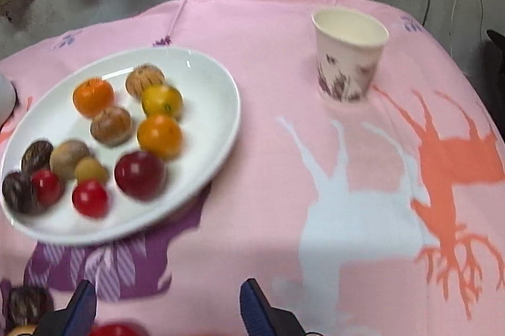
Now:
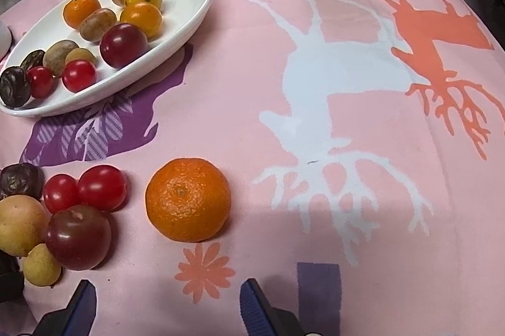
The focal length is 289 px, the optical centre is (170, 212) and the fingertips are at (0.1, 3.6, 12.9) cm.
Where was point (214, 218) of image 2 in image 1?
out of view
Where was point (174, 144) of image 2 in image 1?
[187, 301]
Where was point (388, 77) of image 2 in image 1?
[402, 240]
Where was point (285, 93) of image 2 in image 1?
[300, 257]
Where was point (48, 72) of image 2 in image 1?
[56, 178]
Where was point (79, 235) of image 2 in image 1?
out of view
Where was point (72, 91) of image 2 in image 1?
[82, 216]
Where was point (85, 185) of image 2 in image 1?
out of view
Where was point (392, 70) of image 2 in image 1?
[407, 230]
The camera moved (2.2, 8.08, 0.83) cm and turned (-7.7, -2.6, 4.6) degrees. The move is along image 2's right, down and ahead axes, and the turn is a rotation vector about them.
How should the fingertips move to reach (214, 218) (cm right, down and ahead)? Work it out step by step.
Same point in image 1: out of view, so can't triangulate
Depth by eye: about 14.1 cm
Right of the camera = (x - centre x) * depth / focal length = (214 - 170) * 14.1 / 289 = 2.1 cm
Down from the camera = (y - centre y) * depth / focal length = (218 - 212) * 14.1 / 289 = 0.3 cm
From the fingertips = (right, down, depth) - fingertips = (2.1, 0.3, 14.1) - (0.1, 3.6, 12.9) = (2.0, -3.3, 1.2) cm
If I closed now, would that point be between the fingertips? no
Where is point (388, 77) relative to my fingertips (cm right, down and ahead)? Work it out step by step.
Same point in image 1: (402, 240)
Lens distortion: too large to triangulate
Depth by eye: about 14.4 cm
Right of the camera: about 15.6 cm
Down from the camera: about -9.6 cm
From the fingertips = (right, down, depth) - fingertips = (15.6, -9.6, 14.4) - (0.1, 3.6, 12.9) = (15.5, -13.2, 1.5) cm
If I closed now, would that point be between the fingertips? no
